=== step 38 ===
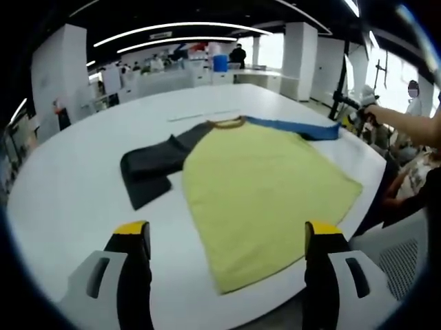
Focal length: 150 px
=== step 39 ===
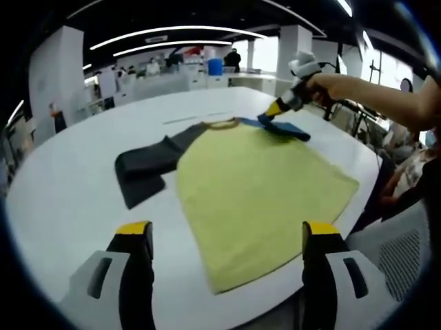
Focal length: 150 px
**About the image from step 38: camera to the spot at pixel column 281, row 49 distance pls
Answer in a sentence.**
I'd say 3.78 meters.

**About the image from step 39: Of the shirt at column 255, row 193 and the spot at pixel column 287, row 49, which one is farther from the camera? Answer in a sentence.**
The more distant is the spot at pixel column 287, row 49.

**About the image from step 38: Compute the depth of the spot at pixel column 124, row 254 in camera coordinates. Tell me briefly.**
Maybe 0.06 meters.

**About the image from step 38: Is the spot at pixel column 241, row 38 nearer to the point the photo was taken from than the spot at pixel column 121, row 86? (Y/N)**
N.

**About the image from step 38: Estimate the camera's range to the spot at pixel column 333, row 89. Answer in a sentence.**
It's roughly 3.21 meters from the lens.

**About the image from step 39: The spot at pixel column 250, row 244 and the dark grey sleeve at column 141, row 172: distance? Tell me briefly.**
About 0.24 meters apart.

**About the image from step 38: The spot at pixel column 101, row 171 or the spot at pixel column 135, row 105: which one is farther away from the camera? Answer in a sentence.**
The spot at pixel column 135, row 105, it's more distant.

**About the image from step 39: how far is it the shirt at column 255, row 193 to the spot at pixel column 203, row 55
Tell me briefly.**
Around 6.77 meters, point to point.

